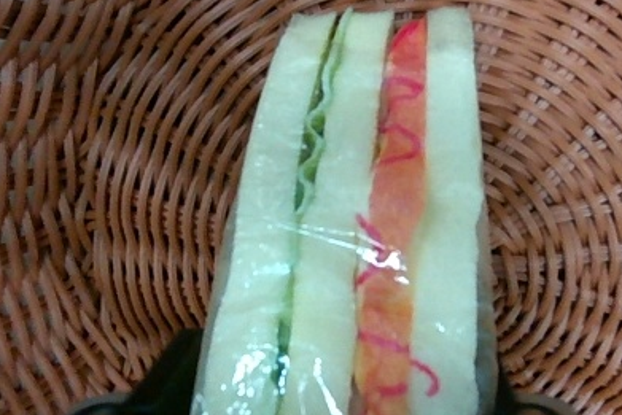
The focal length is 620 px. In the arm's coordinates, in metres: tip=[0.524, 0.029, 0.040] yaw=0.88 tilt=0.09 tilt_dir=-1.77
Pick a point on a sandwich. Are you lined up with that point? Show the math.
Sandwich: at (365, 277)
Where the gripper would land: (351, 307)
Error right in the image ≈ 0.011 m
Error up in the image ≈ 0.038 m
Image right, in the arm's axes = (cos(yaw), sin(yaw)) = (cos(0.88), sin(0.88)) = (0.637, 0.771)
Image up, in the arm's axes = (-sin(yaw), cos(yaw)) = (-0.771, 0.637)
Move = error right * image right + error up * image up = 0.011 * (0.637, 0.771) + 0.038 * (-0.771, 0.637) = (-0.022, 0.033) m
New position = tip + move = (0.524, 0.029) + (-0.022, 0.033) = (0.502, 0.062) m
Length of the move = sqrt((-0.022)^2 + 0.033^2) = 0.040 m
Lined up (within 0.02 m)? 0.040 >= 0.02, so no
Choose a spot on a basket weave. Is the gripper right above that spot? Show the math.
Basket weave: at (78, 83)
Where the gripper would land: (351, 307)
Error right in the image ≈ -0.079 m
Error up in the image ≈ 0.069 m
Image right, in the arm's axes = (cos(yaw), sin(yaw)) = (cos(0.88), sin(0.88)) = (0.637, 0.771)
Image up, in the arm's axes = (-sin(yaw), cos(yaw)) = (-0.771, 0.637)
Move = error right * image right + error up * image up = -0.079 * (0.637, 0.771) + 0.069 * (-0.771, 0.637) = (-0.104, -0.017) m
New position = tip + move = (0.524, 0.029) + (-0.104, -0.017) = (0.420, 0.012) m
Length of the move = sqrt((-0.104)^2 + (-0.017)^2) = 0.105 m
Lined up (within 0.02 m)? 0.105 >= 0.02, so no
